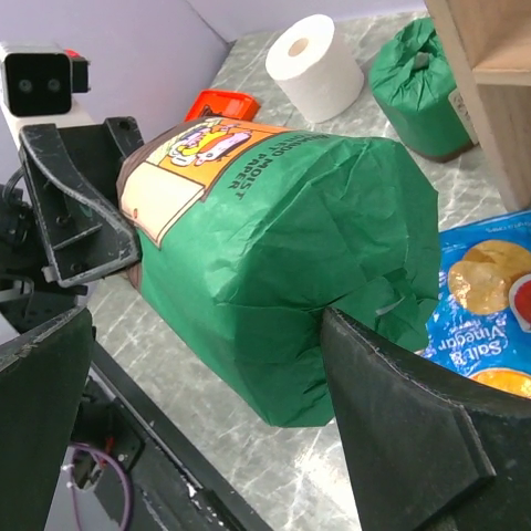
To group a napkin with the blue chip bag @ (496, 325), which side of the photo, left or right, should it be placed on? right
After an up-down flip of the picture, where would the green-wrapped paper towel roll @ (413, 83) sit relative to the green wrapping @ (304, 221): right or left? right
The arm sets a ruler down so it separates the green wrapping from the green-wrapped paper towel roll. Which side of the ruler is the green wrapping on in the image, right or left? left
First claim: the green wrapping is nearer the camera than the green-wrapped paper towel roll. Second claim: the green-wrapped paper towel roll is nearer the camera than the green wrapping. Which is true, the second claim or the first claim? the first claim
